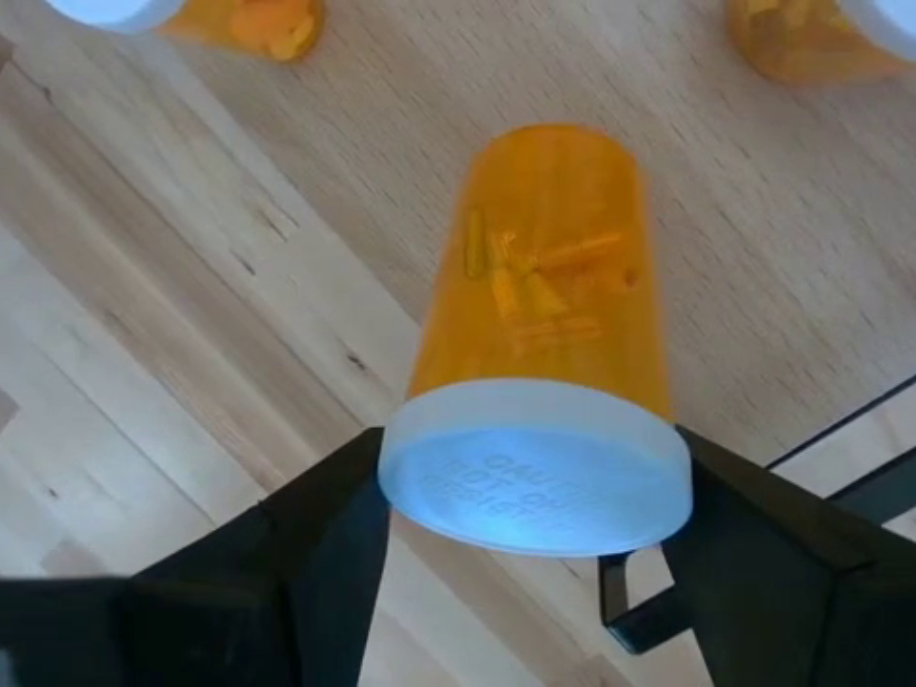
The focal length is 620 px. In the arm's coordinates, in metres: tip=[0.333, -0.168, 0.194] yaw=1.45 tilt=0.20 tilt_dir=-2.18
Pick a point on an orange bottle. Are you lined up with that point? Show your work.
Orange bottle: pixel (539, 327)
Where the gripper would land: (521, 451)
Error right in the image ~ 0.003 m
Error up in the image ~ 0.027 m
Image right, in the arm's axes = (cos(yaw), sin(yaw)) = (cos(1.45), sin(1.45)) = (0.121, 0.993)
Image up, in the arm's axes = (-sin(yaw), cos(yaw)) = (-0.993, 0.121)
Move = error right * image right + error up * image up = 0.003 * (0.121, 0.993) + 0.027 * (-0.993, 0.121) = (-0.026, 0.006) m
Target = tip + move = (0.333, -0.168) + (-0.026, 0.006) = (0.307, -0.162) m
Length of the move = sqrt((-0.026)**2 + 0.006**2) = 0.027 m
Lined up (within 0.02 m)? 0.027 >= 0.02, so no
